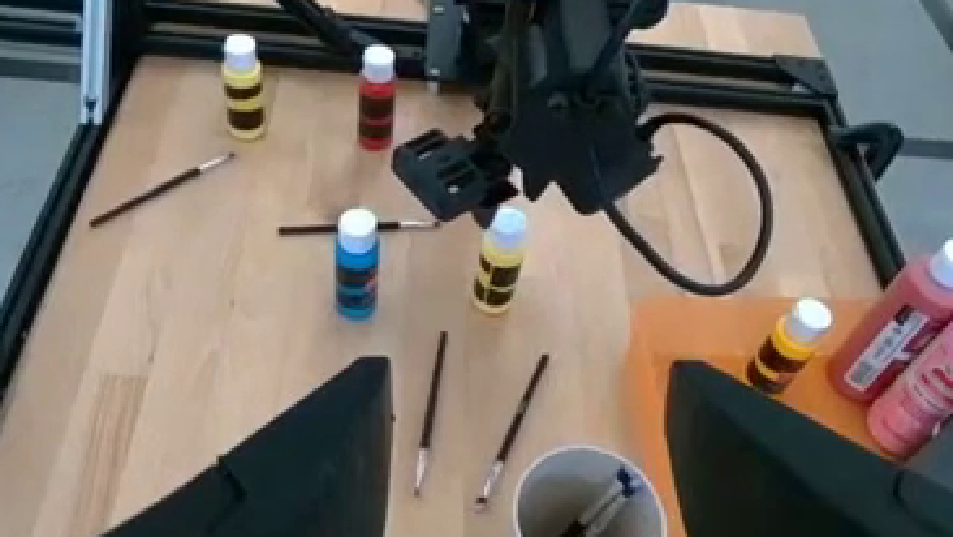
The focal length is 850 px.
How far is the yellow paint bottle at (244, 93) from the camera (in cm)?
78.5
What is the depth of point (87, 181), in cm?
74.4
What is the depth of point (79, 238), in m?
0.70
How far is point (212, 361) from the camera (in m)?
0.64
